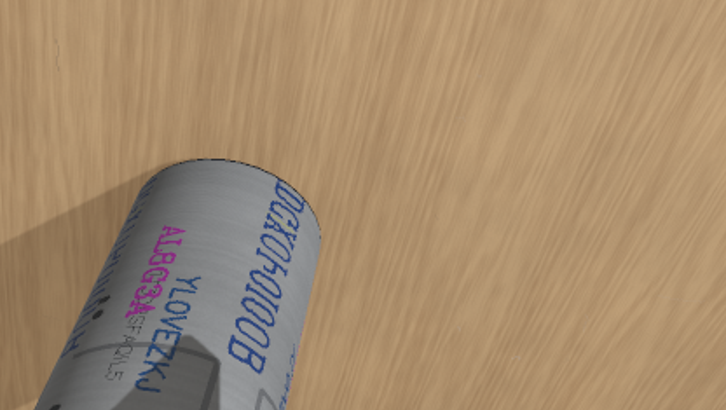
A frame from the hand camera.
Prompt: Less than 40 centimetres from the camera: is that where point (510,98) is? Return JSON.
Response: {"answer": true}

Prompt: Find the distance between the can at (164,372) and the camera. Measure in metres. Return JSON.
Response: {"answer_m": 0.237}

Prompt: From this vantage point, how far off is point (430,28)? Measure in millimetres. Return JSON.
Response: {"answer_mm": 266}

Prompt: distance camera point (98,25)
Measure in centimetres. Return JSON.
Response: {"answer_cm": 27.9}

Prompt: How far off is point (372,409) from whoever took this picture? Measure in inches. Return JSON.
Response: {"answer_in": 15.5}

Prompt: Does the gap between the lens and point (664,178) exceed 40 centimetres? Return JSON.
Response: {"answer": false}

